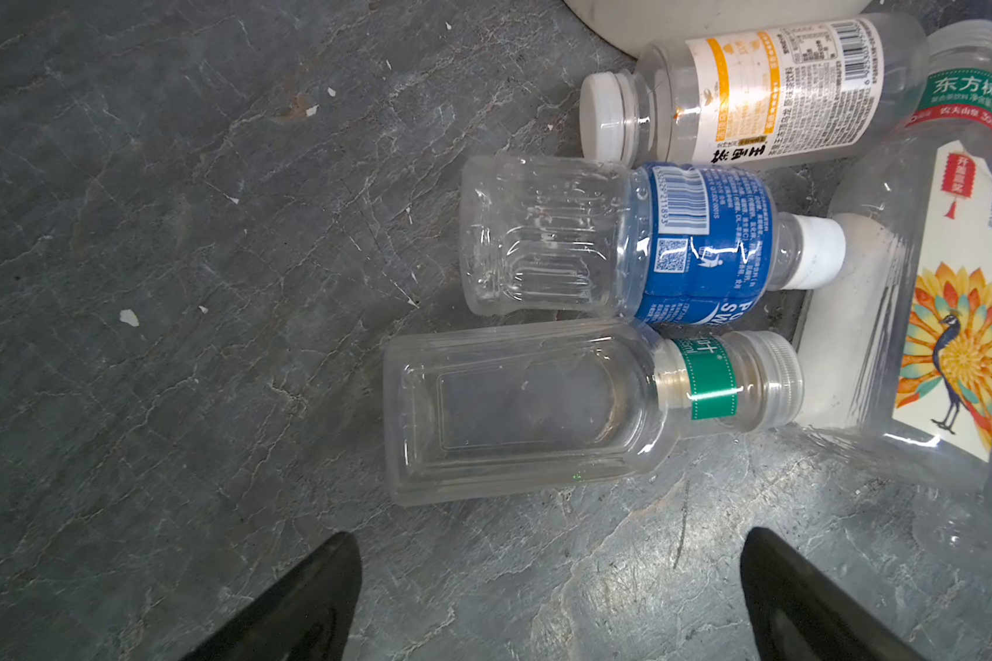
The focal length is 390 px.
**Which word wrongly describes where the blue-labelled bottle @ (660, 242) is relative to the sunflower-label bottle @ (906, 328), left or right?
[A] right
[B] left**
A

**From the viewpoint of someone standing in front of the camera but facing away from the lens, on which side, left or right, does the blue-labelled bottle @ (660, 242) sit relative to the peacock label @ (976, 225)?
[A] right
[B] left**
B

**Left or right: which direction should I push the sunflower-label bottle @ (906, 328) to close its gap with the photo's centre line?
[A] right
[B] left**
B

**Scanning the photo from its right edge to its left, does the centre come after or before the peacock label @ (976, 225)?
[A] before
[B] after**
B

